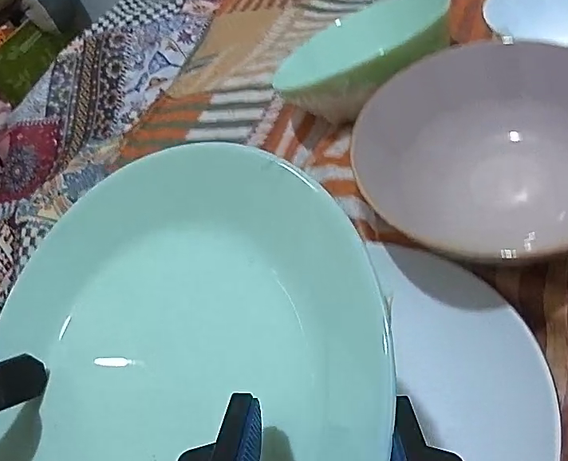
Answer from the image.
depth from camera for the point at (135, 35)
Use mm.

~957 millimetres

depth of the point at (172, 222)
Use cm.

~18 centimetres

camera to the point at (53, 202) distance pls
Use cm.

~74 centimetres

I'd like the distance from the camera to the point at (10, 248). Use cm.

~72 centimetres

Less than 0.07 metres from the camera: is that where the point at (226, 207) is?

no

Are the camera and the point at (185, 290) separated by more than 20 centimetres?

no

